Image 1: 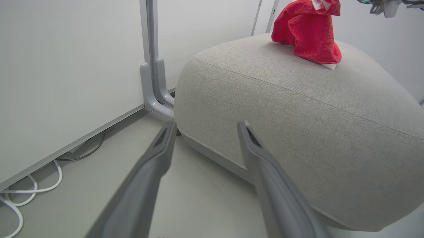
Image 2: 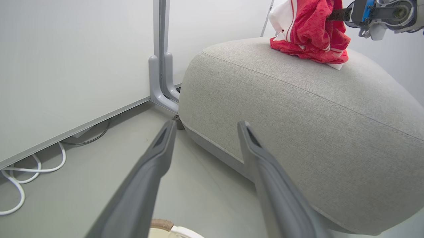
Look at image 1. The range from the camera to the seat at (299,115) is 288 mm.
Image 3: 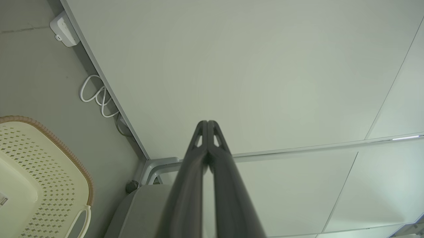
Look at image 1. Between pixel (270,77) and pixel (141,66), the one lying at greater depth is pixel (141,66).
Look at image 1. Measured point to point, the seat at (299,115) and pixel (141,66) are 513 mm apart.
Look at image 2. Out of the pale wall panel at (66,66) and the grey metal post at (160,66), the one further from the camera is the grey metal post.
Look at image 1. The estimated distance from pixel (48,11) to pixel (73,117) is 254 mm.
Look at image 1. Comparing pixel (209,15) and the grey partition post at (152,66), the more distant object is pixel (209,15).
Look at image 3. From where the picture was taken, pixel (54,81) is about 502 mm away.
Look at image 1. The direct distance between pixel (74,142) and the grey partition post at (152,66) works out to 356 mm.
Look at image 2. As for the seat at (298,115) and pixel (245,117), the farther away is pixel (245,117).
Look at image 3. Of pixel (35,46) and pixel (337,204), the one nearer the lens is pixel (35,46).
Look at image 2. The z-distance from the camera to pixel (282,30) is 387 mm.
